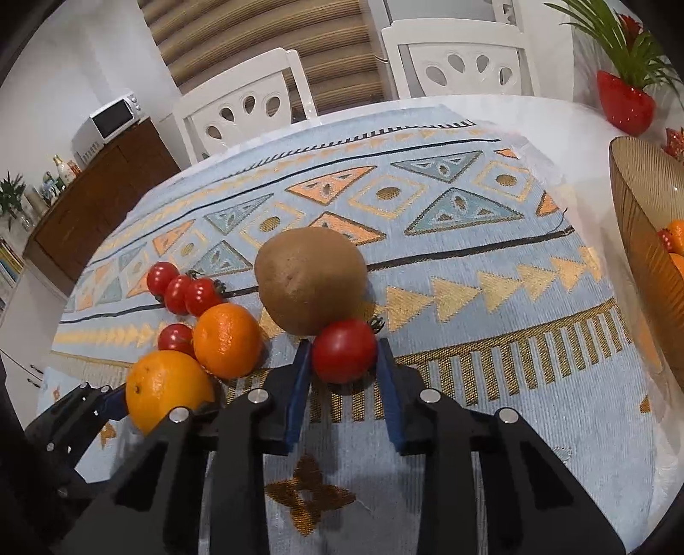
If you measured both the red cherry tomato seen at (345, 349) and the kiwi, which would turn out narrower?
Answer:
the red cherry tomato
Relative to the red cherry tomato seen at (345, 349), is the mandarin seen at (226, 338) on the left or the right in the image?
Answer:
left
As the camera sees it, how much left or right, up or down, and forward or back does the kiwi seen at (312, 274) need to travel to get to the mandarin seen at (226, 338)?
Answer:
1.8 inches left, 1.2 inches down, 0.4 inches forward
